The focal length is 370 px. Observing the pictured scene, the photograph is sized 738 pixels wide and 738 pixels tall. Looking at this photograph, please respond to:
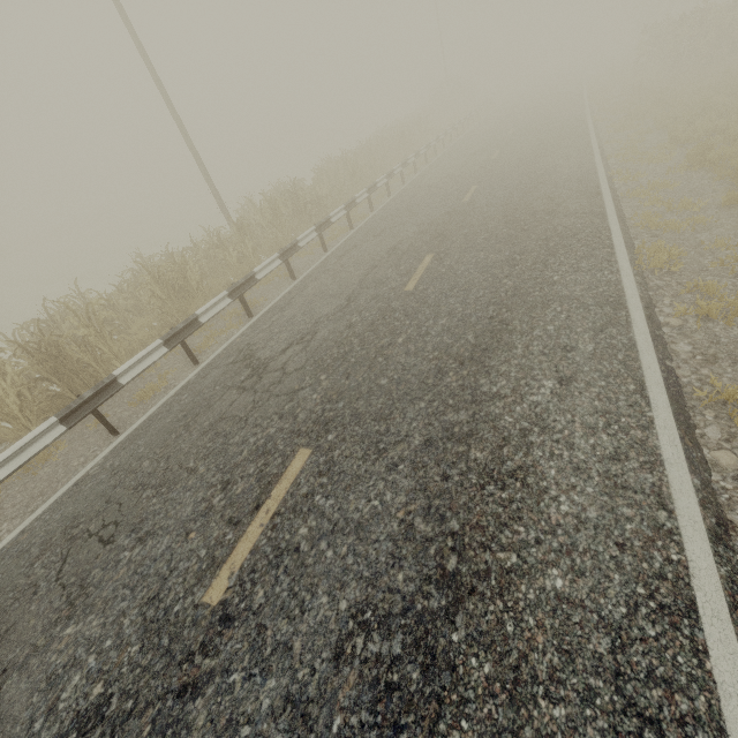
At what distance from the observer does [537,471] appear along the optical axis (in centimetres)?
349

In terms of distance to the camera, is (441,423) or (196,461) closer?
(441,423)

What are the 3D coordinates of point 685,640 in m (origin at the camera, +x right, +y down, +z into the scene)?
(2.00, 1.72, 2.34)

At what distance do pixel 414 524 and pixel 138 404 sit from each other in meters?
6.19

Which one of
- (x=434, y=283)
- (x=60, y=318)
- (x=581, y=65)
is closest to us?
(x=434, y=283)

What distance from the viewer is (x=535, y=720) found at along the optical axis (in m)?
2.20

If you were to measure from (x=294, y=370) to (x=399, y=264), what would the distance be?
13.2ft

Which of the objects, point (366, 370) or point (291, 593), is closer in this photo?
point (291, 593)

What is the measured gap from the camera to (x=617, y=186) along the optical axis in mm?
9586

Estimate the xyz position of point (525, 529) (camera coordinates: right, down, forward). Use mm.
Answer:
(1307, 1345, 3086)

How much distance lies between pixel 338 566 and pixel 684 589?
8.32 ft

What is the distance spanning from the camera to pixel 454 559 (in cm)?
302

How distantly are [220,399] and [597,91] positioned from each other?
32.8m

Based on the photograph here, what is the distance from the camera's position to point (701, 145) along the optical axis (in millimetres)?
9039

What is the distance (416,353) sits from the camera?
548 cm

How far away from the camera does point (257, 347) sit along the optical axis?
7191mm

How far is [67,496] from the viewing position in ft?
16.9

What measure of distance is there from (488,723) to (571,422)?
265 cm

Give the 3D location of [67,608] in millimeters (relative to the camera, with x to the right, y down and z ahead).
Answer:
(-2946, 2338, 3605)

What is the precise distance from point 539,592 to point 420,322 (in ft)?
13.9

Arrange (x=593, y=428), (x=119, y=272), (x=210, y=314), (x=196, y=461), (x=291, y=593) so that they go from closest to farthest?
(x=291, y=593)
(x=593, y=428)
(x=196, y=461)
(x=210, y=314)
(x=119, y=272)

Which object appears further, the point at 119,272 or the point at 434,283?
the point at 119,272
